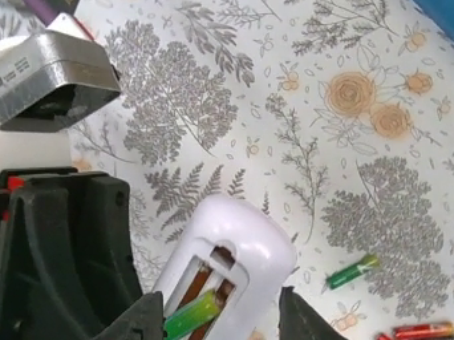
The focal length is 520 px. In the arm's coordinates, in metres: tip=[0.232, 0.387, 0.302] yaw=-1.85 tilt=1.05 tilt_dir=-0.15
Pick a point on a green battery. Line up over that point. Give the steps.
Green battery: pixel (368, 263)
Spot straight below the gripper: (253, 309)
Error right in the image ≈ 0.055 m
Error up in the image ≈ 0.041 m
Image right, in the arm's axes = (cos(yaw), sin(yaw)) = (cos(-1.85), sin(-1.85)) = (-0.276, -0.961)
Image up, in the arm's axes = (-sin(yaw), cos(yaw)) = (0.961, -0.276)
Move = error right × image right + error up × image up = 0.055 × (-0.276, -0.961) + 0.041 × (0.961, -0.276) = (0.024, -0.064) m
Goal = tip + move = (0.232, 0.387) + (0.024, -0.064) = (0.256, 0.323) m
Length of the move = √(0.024² + (-0.064)²) = 0.068 m
Lined up before moving (within 0.02 m)? 0.068 ≥ 0.02, so no
